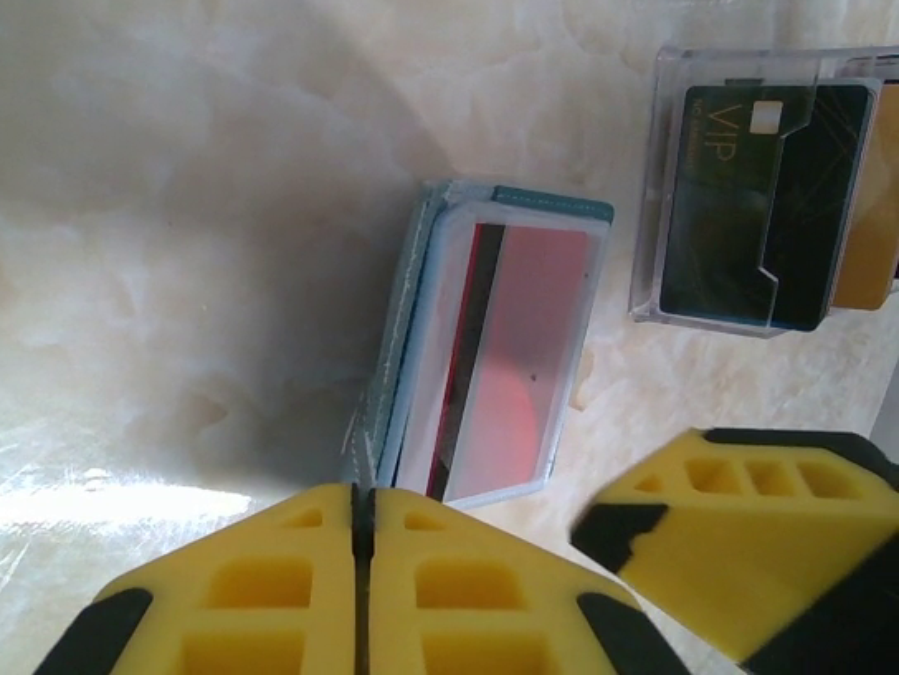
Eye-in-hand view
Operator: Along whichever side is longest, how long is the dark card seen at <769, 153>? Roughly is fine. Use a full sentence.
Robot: The longest measurement of the dark card seen at <769, 153> is around 9 cm.
